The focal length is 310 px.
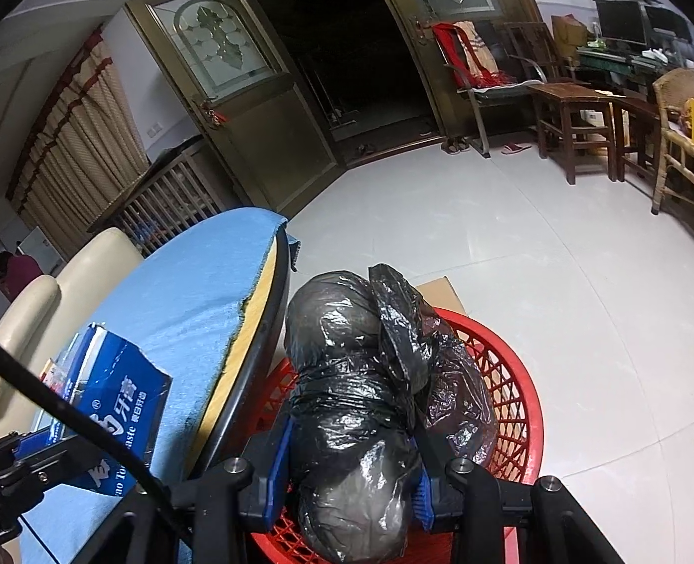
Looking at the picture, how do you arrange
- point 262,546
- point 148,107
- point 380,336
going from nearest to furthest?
point 380,336 → point 262,546 → point 148,107

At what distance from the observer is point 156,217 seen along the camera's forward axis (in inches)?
81.40

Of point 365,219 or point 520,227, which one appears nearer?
point 520,227

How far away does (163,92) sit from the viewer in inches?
76.34

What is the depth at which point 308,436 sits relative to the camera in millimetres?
83

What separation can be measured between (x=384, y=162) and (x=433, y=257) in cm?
139.6

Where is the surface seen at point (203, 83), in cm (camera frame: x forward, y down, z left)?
(144.2, -125.3, 85.3)

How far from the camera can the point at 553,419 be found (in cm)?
57.2

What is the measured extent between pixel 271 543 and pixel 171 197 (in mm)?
2349

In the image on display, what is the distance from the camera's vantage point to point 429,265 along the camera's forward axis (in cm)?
118.4

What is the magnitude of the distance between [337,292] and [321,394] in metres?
0.04

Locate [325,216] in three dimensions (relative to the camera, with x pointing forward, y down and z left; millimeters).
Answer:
(1912, -415, 132)

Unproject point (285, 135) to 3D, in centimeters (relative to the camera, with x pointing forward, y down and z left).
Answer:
(197.9, -105.4, 42.7)

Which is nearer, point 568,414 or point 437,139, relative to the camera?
point 568,414

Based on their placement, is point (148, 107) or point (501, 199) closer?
point (501, 199)

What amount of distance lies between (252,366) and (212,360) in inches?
1.78

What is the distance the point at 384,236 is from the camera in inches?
57.97

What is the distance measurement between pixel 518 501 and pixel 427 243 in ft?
4.22

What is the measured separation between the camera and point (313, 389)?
0.10 m

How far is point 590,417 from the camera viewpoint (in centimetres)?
51.9

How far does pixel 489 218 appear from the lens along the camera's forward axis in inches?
49.43

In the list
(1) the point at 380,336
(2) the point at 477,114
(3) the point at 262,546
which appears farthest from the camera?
(2) the point at 477,114

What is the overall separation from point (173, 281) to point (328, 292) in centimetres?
44.9
